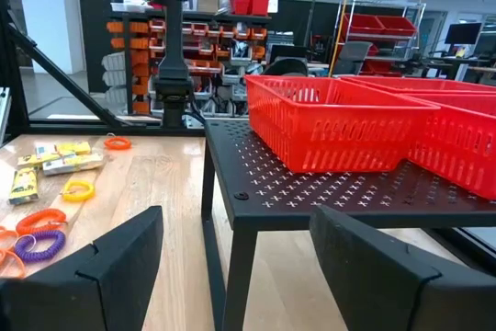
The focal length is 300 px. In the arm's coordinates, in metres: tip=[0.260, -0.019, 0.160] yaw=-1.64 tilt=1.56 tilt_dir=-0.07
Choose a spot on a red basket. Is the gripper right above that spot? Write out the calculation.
Red basket: at (335, 125)
Spot straight below the gripper: below the picture
Gap right in the picture ~ 0.079 m
Gap up in the picture ~ 0.109 m
Picture right, in the arm's axes = (cos(yaw), sin(yaw)) = (cos(-1.64), sin(-1.64)) = (-0.069, -0.998)
Picture up, in the arm's axes = (-sin(yaw), cos(yaw)) = (0.998, -0.069)
Move = gap right * picture right + gap up * picture up = 0.079 * (-0.069, -0.998) + 0.109 * (0.998, -0.069) = (0.103, -0.086) m
New position = tip + move = (0.260, -0.019) + (0.103, -0.086) = (0.363, -0.105) m
Length of the move = sqrt(0.103**2 + (-0.086)**2) = 0.134 m
Lined up (within 0.02 m)? 0.134 >= 0.02, so no
